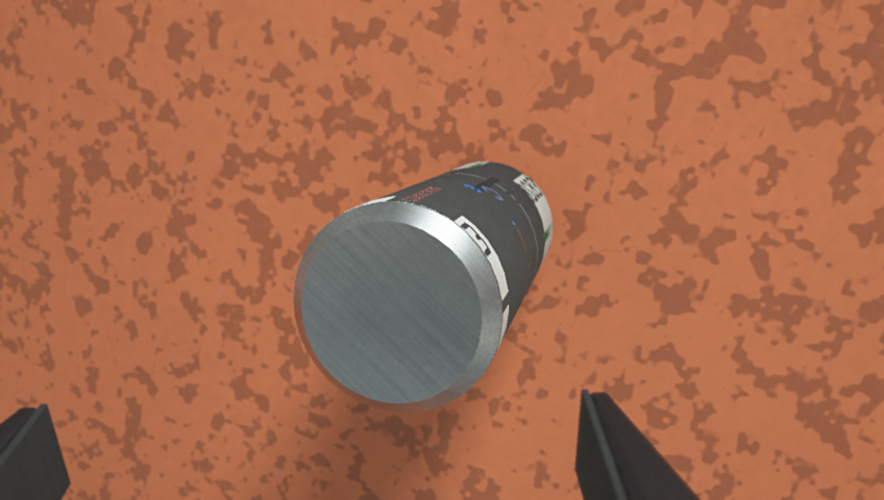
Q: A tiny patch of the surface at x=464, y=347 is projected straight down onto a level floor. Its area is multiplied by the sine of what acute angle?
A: 90 deg
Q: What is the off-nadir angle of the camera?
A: 18 deg
